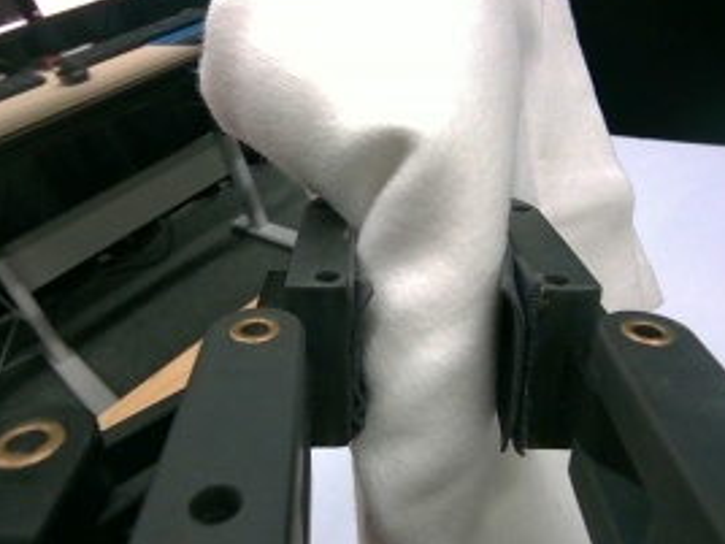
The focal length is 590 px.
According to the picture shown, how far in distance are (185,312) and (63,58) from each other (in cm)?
78.4

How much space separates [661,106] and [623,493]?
866mm

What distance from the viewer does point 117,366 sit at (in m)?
1.693

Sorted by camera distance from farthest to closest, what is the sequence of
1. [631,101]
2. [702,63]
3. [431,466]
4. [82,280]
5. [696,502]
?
[82,280] > [631,101] > [702,63] > [431,466] > [696,502]

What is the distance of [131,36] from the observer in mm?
1587

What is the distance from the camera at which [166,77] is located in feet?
4.128

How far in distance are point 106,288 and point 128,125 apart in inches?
23.17

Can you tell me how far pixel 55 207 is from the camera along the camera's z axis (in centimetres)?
201.8

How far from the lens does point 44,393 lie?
1.692 m

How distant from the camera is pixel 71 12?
1.568 meters

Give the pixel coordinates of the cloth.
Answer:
(412, 212)

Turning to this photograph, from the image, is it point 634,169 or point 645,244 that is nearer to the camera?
point 645,244

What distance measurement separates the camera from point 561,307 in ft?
0.253

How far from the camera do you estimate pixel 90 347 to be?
1.805 metres

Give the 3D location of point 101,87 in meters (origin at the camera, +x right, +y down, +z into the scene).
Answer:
(-0.541, -0.383, 1.223)

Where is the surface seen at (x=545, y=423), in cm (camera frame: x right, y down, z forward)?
(2.6, 2.2, 8.4)

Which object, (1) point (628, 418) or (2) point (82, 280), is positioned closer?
(1) point (628, 418)

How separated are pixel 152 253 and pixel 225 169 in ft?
1.633
